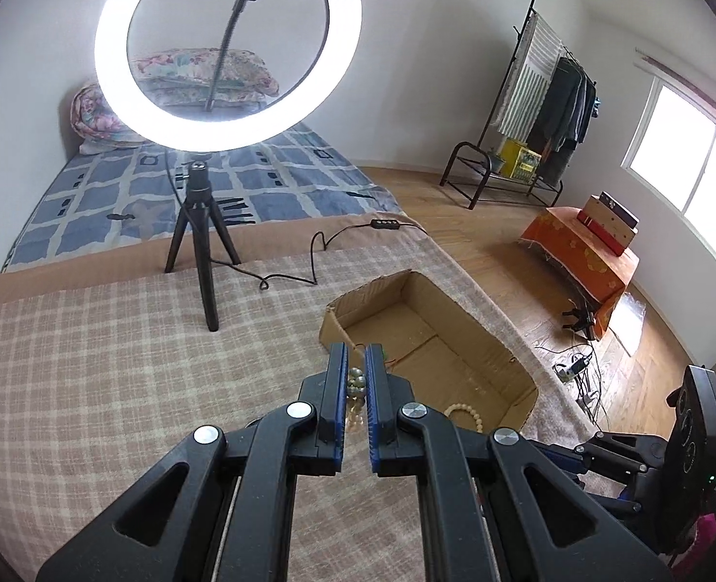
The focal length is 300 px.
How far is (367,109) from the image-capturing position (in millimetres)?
1529

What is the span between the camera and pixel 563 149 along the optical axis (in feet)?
5.864

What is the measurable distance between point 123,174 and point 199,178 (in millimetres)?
561

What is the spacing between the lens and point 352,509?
9.31 inches

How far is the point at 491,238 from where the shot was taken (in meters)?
1.555

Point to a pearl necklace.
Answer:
(356, 383)

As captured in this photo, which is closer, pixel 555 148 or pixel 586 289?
pixel 586 289

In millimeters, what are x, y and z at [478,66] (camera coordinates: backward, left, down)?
(-1540, -863, -1575)

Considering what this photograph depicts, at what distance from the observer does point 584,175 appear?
2.178m

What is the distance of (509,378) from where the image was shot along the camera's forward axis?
1.193ft

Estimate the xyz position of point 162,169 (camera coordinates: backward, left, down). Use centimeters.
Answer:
(-62.1, 51.9, -31.5)

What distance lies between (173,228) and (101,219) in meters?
0.183

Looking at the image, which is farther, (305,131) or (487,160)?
(487,160)

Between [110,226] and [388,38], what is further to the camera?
[388,38]

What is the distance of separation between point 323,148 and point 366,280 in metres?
0.725

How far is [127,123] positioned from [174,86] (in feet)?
2.448

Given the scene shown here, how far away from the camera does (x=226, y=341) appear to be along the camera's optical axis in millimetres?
340

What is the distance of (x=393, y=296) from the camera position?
0.443m

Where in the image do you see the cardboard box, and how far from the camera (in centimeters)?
(474, 324), 39.1 centimeters
